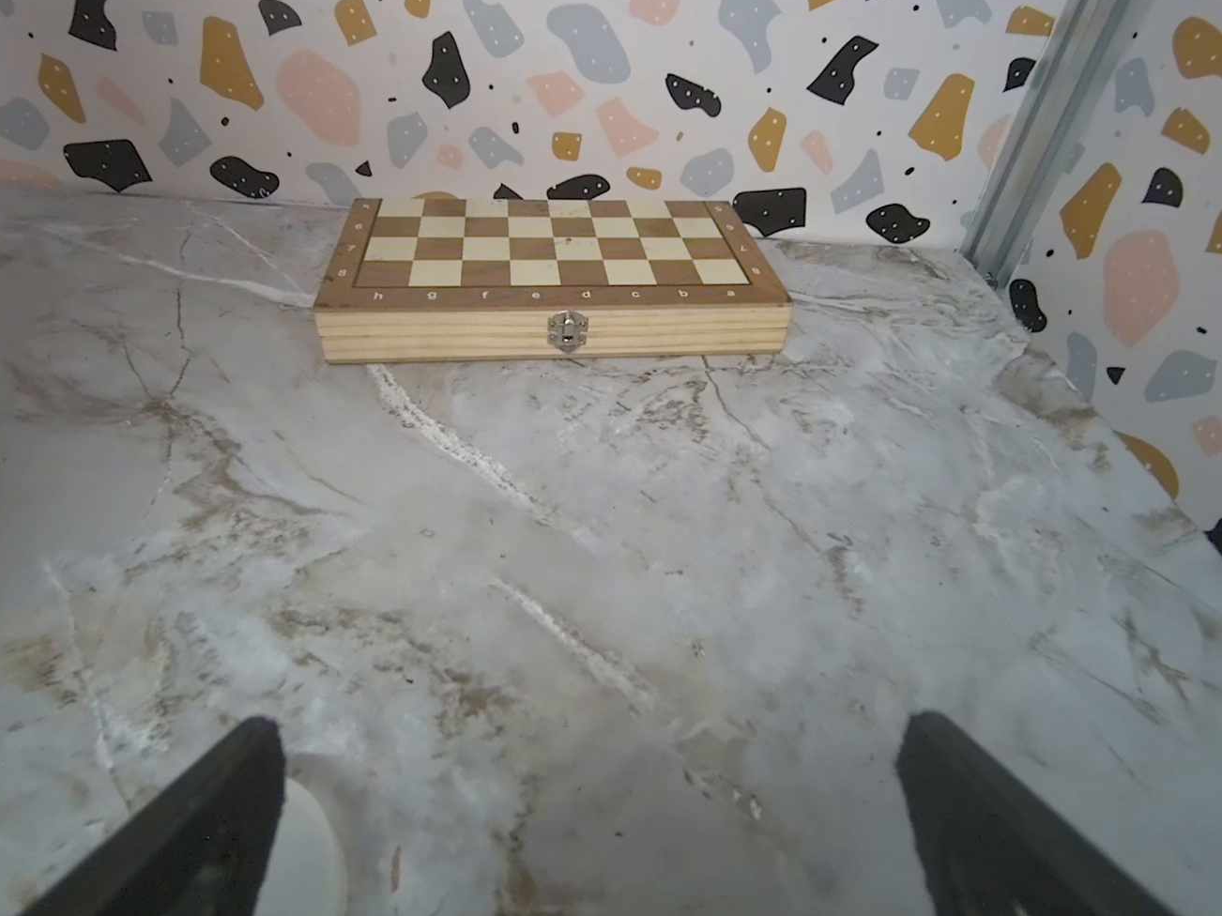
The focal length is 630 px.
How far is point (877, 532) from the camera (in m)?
0.257
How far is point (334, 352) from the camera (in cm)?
30.9
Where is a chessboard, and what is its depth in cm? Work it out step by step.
Pixel: (453, 281)
Edge pixels: (323, 280), (774, 273)
Span in the image = sqrt((774 - 323)^2 + (280 - 273)^2) = 451 px
Actual span ≈ 23.6 cm
Depth = focal length * actual span / span in the image = 630 * 23.6 / 451 = 33.0 cm
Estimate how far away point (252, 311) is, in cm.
34.4
